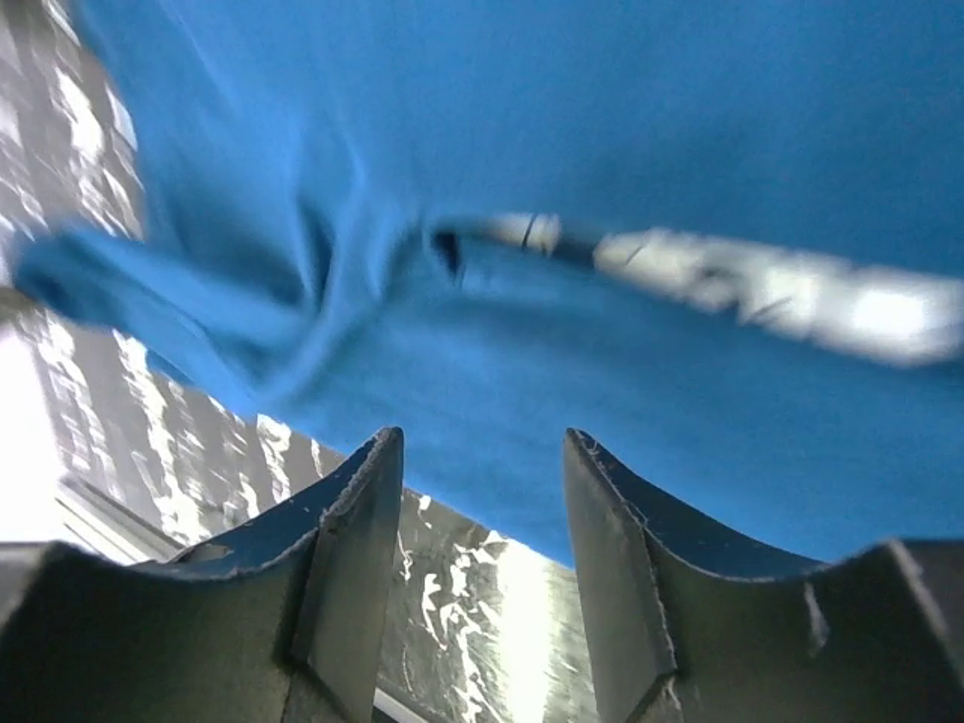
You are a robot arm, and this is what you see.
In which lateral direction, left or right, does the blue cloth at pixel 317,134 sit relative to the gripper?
left
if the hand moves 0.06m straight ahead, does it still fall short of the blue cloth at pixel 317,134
Yes.
